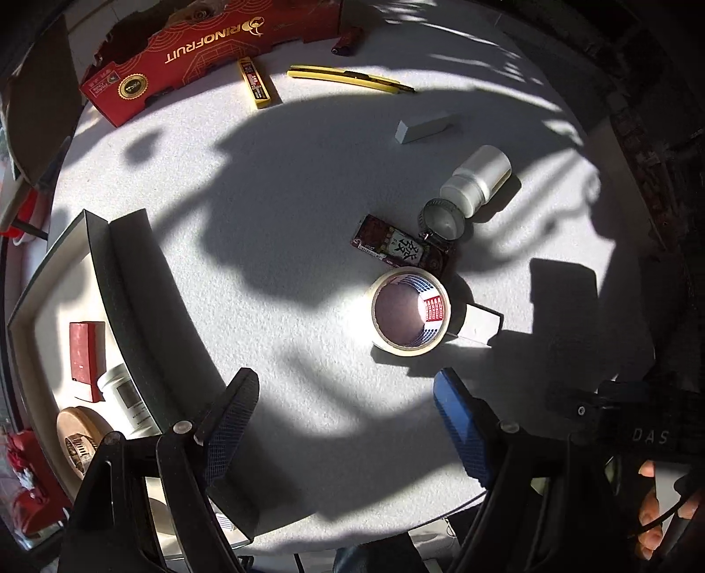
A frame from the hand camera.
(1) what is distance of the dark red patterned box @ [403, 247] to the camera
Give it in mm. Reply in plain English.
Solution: The distance between the lens and the dark red patterned box @ [403, 247] is 173 mm.
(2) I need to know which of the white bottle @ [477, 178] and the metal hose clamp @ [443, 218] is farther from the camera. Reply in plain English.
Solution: Of the white bottle @ [477, 178] and the metal hose clamp @ [443, 218], the more remote from the camera is the metal hose clamp.
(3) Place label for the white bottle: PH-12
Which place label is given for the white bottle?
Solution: The place label for the white bottle is PH-12.
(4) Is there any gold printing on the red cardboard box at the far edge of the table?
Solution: Yes, there is.
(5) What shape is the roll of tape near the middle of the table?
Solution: The roll of tape is ring-shaped.
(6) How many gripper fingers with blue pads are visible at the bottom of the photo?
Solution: Two gripper fingers with blue pads are visible.
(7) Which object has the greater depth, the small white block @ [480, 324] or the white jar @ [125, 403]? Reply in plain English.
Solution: When the small white block @ [480, 324] and the white jar @ [125, 403] are compared by camera distance, the farther is the small white block.
